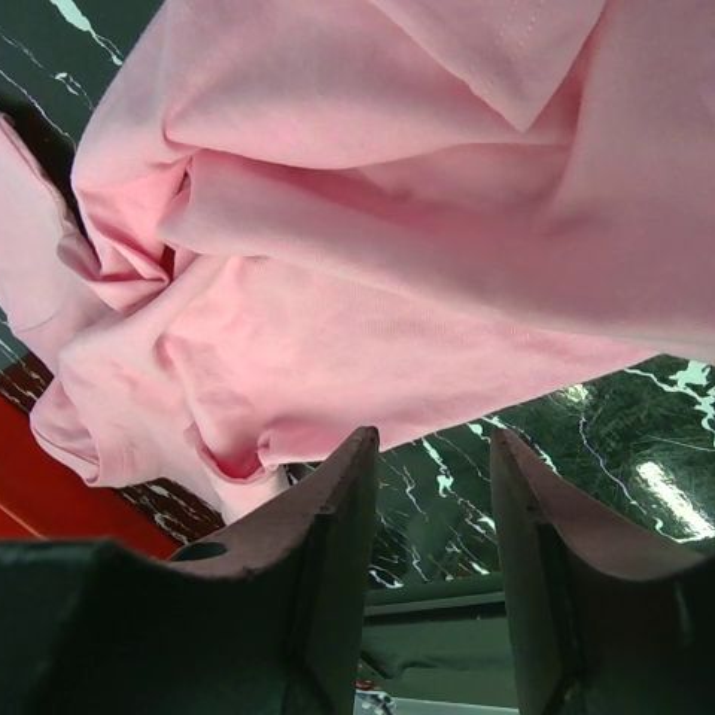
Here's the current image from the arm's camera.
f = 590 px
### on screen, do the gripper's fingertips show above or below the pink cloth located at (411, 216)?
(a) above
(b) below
b

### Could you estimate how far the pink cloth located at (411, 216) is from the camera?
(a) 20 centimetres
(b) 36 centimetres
a

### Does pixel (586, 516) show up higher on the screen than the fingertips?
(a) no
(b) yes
a

